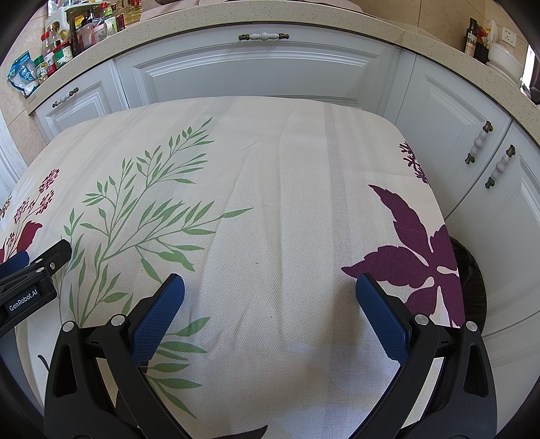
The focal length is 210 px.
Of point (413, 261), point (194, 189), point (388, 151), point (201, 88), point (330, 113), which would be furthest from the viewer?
point (201, 88)

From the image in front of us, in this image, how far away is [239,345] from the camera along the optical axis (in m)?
0.090

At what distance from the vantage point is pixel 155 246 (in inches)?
4.81

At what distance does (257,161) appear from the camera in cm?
17.0

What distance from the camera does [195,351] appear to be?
0.087 metres

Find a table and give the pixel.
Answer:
(287,202)

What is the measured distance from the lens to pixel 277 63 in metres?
0.421

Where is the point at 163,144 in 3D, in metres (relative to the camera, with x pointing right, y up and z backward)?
(-0.115, 0.078, -0.192)

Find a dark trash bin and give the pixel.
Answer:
(470,280)

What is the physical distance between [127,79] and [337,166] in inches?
22.57

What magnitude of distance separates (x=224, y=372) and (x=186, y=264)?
67mm

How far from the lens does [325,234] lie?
12.9 centimetres

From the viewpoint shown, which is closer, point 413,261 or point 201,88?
point 413,261

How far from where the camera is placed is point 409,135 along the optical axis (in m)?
0.490

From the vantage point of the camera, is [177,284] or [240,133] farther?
[240,133]

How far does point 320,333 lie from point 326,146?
16.0 centimetres

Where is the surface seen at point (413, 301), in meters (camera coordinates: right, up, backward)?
(0.088, -0.052, -0.099)

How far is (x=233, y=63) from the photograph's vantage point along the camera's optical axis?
406mm

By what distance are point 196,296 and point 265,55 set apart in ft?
1.746
